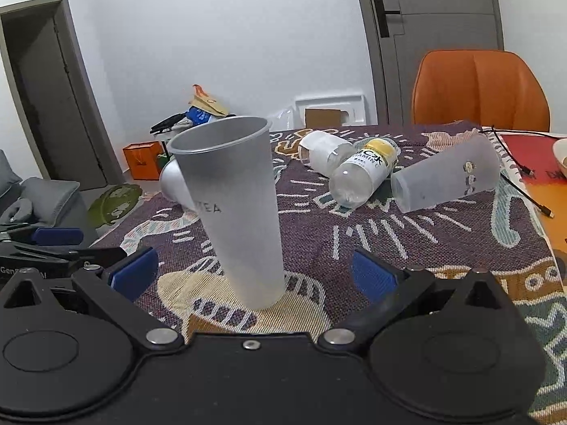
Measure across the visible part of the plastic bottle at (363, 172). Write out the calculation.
Real size ~ 5.7 cm
Endpoints: (349, 158), (378, 187)
Apparent size = sqrt((378 - 349)**2 + (187 - 158)**2) = 41 px
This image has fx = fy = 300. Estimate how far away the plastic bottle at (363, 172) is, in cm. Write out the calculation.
Depth = focal length * real size / apparent size = 300 * 5.7 / 41 = 41.7 cm
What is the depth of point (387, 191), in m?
0.419
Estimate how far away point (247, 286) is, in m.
0.276
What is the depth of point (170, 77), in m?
2.275
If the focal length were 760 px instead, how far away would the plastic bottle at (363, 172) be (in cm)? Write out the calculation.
Depth = focal length * real size / apparent size = 760 * 5.7 / 41 = 105.7 cm
